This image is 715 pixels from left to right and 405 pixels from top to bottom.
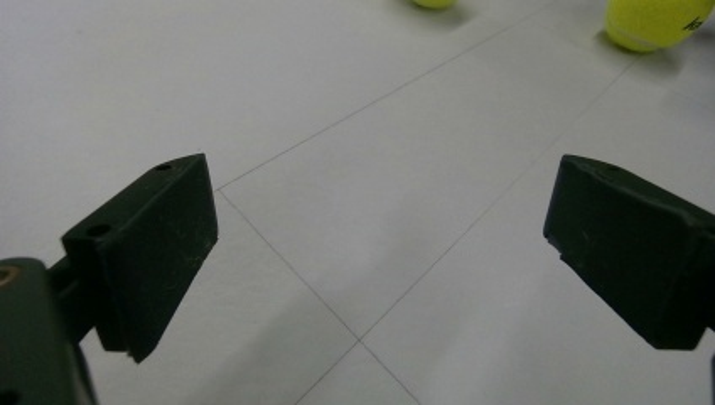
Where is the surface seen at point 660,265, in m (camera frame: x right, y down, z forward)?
(0.053, 0.011, 0.063)

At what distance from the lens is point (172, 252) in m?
0.075

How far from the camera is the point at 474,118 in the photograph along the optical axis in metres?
0.221

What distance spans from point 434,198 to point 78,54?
0.699ft

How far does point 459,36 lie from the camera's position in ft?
0.929

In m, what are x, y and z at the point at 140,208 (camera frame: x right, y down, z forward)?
(-0.039, 0.001, 0.066)

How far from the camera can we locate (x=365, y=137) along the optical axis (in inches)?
7.74

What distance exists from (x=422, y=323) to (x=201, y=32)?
8.79 inches

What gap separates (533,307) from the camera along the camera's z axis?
0.149 metres

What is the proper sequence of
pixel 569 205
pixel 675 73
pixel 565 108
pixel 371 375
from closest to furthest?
pixel 569 205 → pixel 371 375 → pixel 565 108 → pixel 675 73

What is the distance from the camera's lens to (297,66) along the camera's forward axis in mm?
228

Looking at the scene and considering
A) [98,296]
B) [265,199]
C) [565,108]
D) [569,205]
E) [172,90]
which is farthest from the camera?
[565,108]

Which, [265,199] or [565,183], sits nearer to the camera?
[565,183]

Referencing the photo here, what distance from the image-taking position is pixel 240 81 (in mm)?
211

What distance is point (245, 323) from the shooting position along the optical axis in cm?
12.8

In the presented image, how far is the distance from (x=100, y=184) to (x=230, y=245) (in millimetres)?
64

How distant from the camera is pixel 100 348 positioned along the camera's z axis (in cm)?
11.7

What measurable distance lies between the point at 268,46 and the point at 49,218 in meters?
0.158

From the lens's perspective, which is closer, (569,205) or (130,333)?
(130,333)

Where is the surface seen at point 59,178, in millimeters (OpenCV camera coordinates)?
(-125, -10, 153)

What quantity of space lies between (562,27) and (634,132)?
13.6cm

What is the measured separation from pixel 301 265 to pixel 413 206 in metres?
0.061

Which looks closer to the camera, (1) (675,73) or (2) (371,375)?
(2) (371,375)
